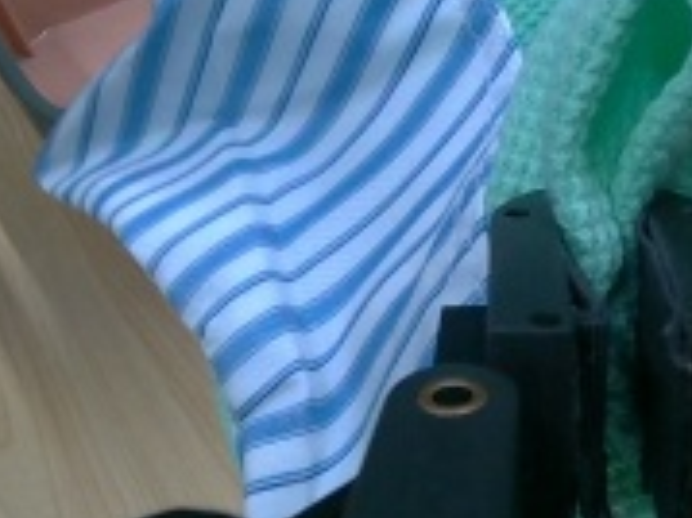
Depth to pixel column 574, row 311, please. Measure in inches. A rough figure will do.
3

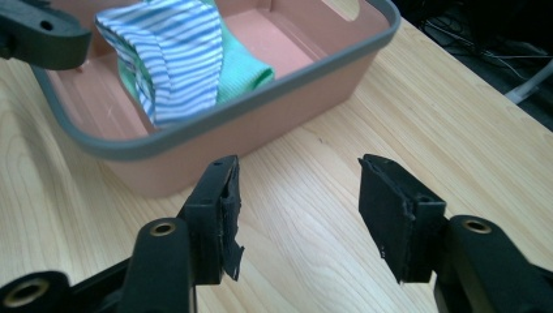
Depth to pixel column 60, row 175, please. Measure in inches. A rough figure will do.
9

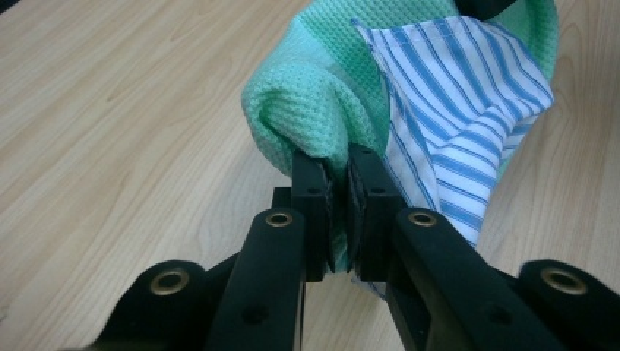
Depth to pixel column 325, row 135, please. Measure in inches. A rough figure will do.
4

